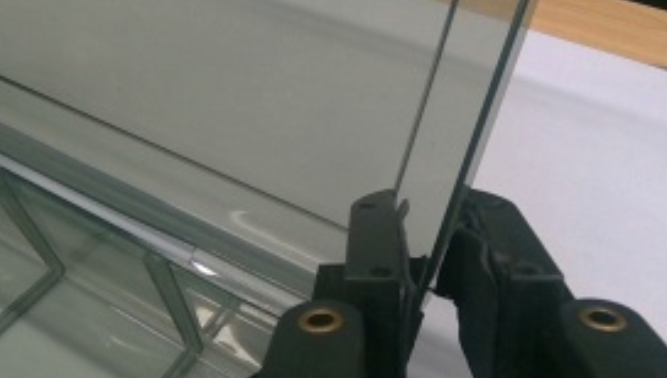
Of the point at <236, 332> and the point at <545, 123>, nearest the camera position is the point at <236, 332>.
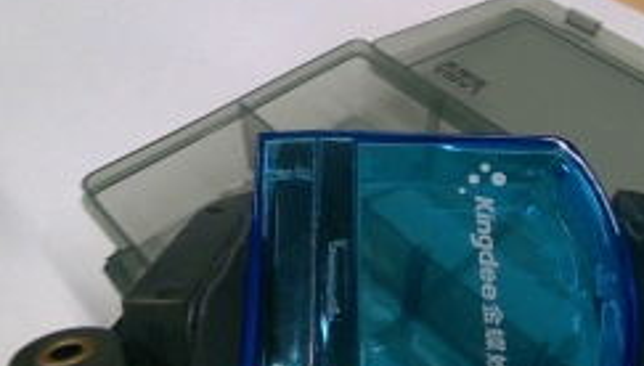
Of the point at <221, 75> and the point at <67, 232>, nearest the camera position is the point at <67, 232>.
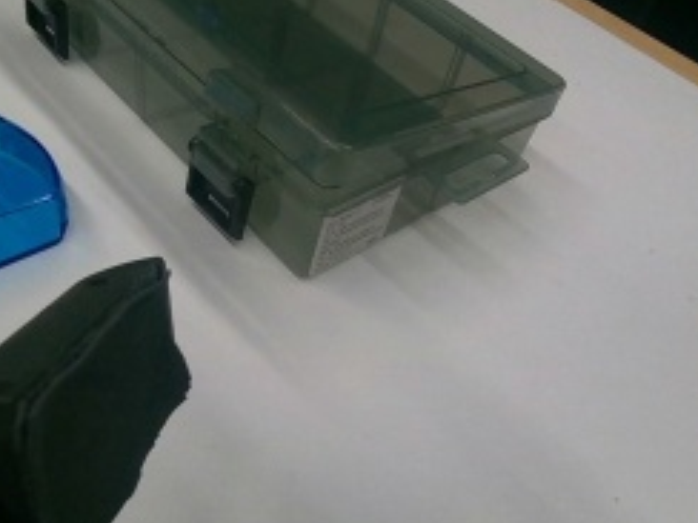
Of the point at <470, 70> and the point at <195, 155>, nearest the camera position is the point at <195, 155>.
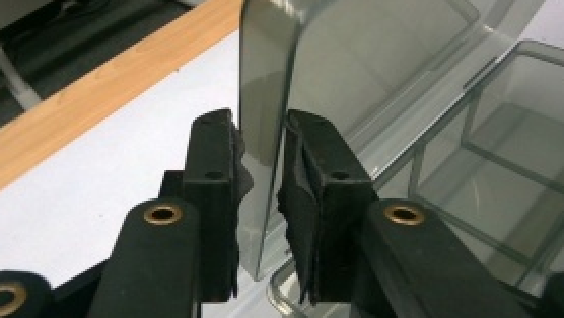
Of the point at <317, 252> and the point at <534, 122>, nearest the camera position is the point at <317, 252>.
